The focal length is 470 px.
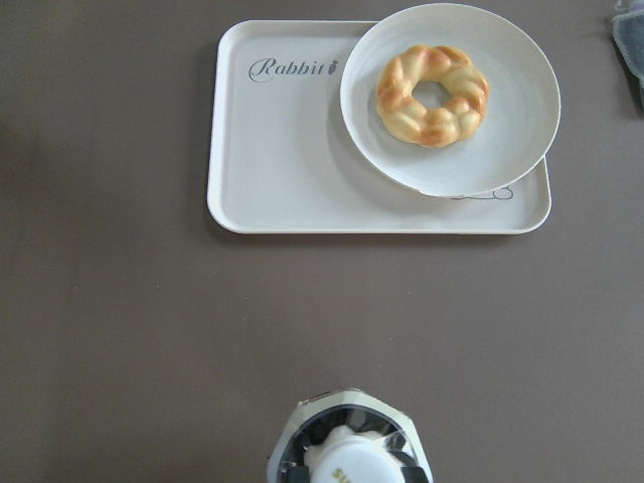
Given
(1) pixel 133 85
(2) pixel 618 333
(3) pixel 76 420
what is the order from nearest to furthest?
(3) pixel 76 420 < (2) pixel 618 333 < (1) pixel 133 85

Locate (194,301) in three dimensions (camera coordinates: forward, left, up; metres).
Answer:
(0.401, 0.109, -0.049)

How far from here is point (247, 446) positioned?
1.220ft

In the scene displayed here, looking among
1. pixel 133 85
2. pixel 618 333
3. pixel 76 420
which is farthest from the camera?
pixel 133 85

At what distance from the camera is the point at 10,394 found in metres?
0.378

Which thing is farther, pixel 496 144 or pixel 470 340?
pixel 496 144

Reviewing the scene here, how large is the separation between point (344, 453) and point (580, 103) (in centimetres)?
42.3

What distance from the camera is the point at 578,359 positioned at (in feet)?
1.297

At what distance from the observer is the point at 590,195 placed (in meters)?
0.435

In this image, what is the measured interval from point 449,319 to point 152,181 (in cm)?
29.3

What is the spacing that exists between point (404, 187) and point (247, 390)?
0.225 metres

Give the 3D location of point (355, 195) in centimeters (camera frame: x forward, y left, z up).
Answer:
(42.8, -3.0, 4.4)

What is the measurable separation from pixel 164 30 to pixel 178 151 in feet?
0.445

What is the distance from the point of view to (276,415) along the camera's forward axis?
1.242ft

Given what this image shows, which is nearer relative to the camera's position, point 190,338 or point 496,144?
point 190,338

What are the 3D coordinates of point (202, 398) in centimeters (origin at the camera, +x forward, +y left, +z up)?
(38.1, 9.7, -12.6)

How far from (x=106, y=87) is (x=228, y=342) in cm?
27.6

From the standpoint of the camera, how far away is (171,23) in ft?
1.555

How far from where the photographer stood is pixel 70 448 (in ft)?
1.209

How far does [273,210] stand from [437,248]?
0.151 meters

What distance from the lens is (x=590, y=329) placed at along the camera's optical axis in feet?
1.319

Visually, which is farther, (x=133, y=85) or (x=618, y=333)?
(x=133, y=85)

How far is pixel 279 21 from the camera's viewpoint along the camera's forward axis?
1.527 feet
